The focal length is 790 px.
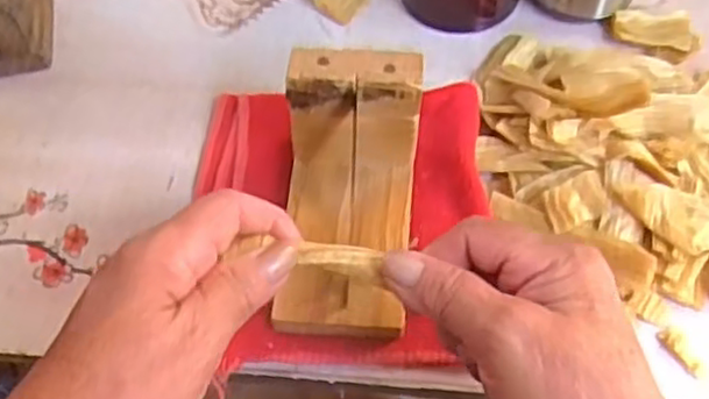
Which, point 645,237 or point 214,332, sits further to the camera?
point 645,237

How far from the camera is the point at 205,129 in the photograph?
0.447 meters

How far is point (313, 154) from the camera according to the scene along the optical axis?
1.316ft

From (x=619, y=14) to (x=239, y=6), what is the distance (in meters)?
0.230

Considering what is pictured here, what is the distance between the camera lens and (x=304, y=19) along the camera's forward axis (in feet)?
1.594

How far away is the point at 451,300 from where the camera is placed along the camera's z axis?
11.10 inches

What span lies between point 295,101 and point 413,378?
0.138m

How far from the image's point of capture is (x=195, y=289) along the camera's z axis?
0.947 ft

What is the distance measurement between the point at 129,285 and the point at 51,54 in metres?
0.259

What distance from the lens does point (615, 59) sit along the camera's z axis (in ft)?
1.418

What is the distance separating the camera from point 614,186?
1.258 ft

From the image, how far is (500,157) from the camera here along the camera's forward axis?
1.349ft

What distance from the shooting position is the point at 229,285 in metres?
0.291

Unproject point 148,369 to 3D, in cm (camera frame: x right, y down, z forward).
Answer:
(-6.8, 5.6, 26.3)

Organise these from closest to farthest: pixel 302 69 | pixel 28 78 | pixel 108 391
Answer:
pixel 108 391, pixel 302 69, pixel 28 78

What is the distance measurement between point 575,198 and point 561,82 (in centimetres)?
7.8

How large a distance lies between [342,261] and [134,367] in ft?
0.297

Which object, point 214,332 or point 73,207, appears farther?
point 73,207

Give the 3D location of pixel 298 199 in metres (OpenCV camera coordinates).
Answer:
(-0.028, 0.000, 0.391)

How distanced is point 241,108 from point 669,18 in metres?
0.252

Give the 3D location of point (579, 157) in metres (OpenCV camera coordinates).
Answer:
(0.112, -0.021, 0.399)

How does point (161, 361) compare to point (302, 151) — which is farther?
point (302, 151)

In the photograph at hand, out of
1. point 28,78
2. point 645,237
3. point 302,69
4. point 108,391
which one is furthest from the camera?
point 28,78
